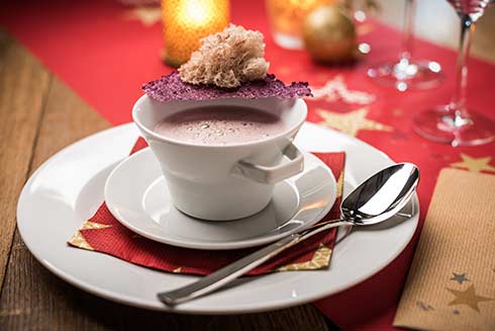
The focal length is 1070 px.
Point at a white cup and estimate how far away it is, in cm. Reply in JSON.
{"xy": [223, 164], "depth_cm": 68.7}
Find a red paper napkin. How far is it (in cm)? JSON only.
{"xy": [205, 259], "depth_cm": 68.4}
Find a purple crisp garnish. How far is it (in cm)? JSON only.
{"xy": [210, 91], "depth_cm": 74.4}
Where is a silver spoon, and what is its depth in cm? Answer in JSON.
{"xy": [354, 214], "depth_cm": 72.1}
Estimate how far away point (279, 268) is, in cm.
66.7
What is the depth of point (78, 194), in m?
0.76
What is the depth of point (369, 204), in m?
0.73
